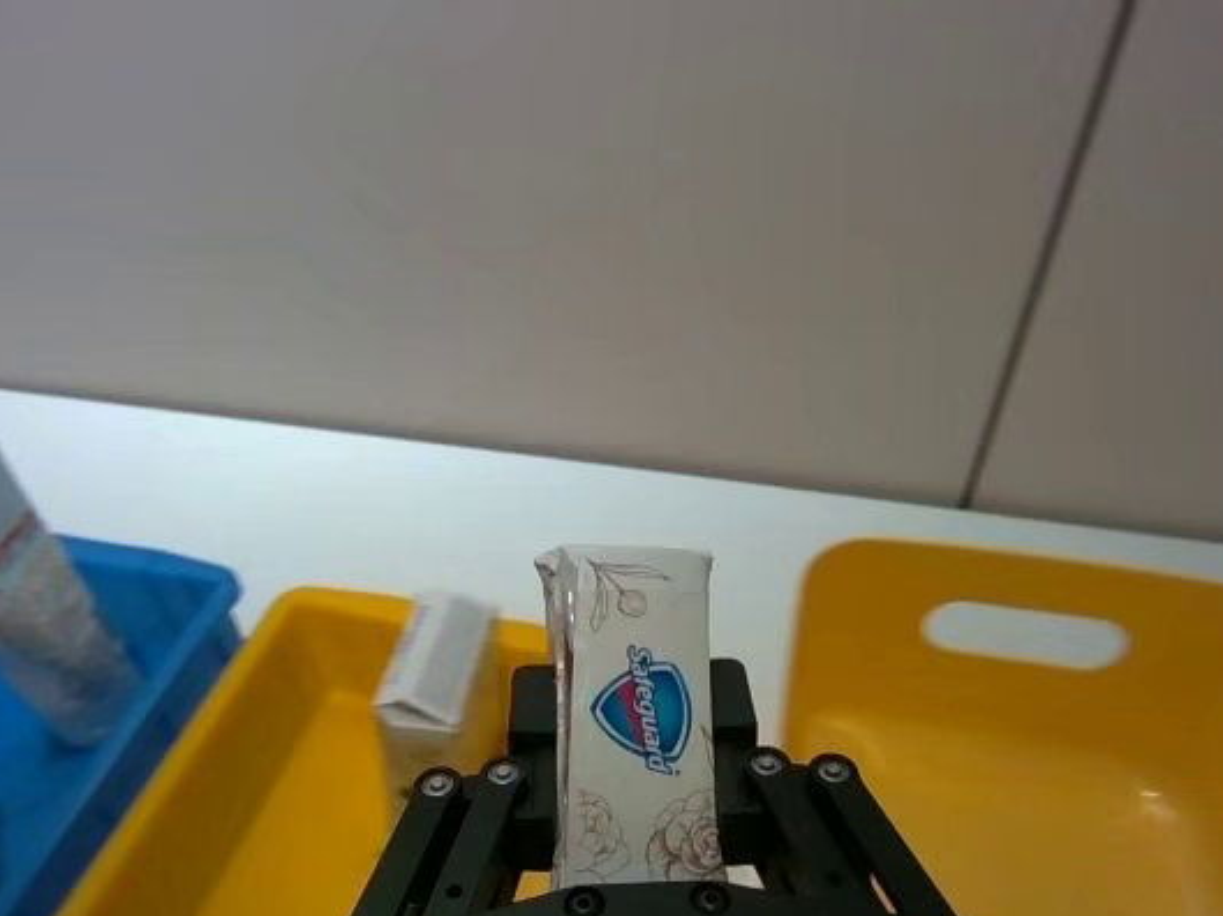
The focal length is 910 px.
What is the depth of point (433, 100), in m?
0.449
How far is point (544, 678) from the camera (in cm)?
16.7
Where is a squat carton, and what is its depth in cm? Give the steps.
Position in the image: (629, 607)
Edges: (555, 716), (710, 709)
Size in the image = √((710 − 555)² + (716 − 709)²) = 155 px
Real size ≈ 2.6 cm
Distance from the camera = focal length × real size ÷ size in the image = 910 × 2.6 ÷ 155 = 15.3 cm
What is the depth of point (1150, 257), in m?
0.431
